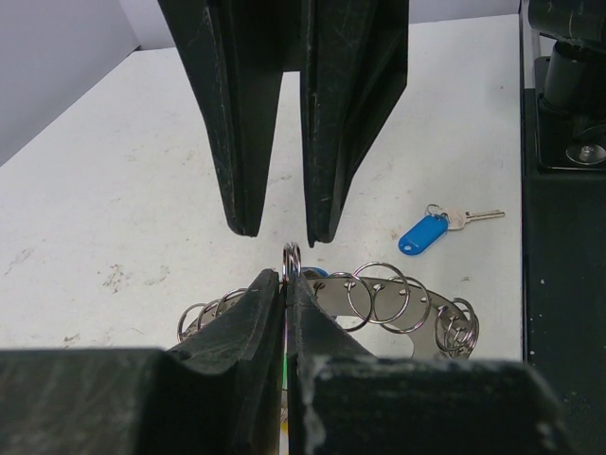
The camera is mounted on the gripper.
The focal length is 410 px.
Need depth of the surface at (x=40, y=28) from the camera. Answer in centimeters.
It's roughly 68.4 cm from the lens.

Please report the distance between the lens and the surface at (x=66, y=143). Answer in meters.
0.613 m, roughly.

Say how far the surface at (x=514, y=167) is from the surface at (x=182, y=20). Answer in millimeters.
I get 343 mm.

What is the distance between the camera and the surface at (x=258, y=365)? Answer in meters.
It's roughly 0.077 m from the lens.

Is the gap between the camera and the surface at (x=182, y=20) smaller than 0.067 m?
No

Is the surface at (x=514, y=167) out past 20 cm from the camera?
Yes

